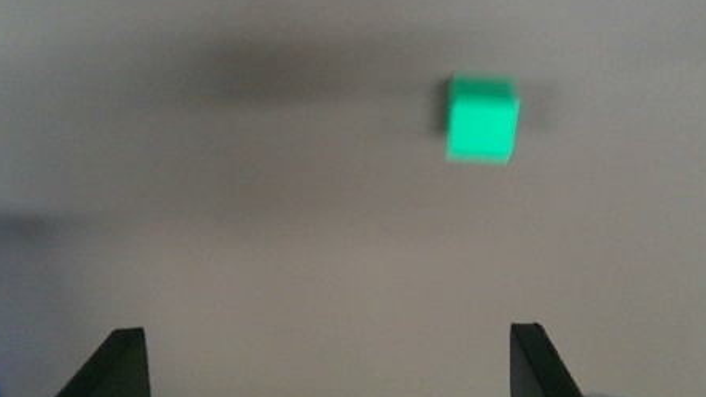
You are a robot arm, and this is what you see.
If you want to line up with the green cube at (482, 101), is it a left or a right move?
Right
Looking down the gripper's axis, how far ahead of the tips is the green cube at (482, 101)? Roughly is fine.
18 cm
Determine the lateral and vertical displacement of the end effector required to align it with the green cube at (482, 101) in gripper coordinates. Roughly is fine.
Right by 7 cm, up by 4 cm
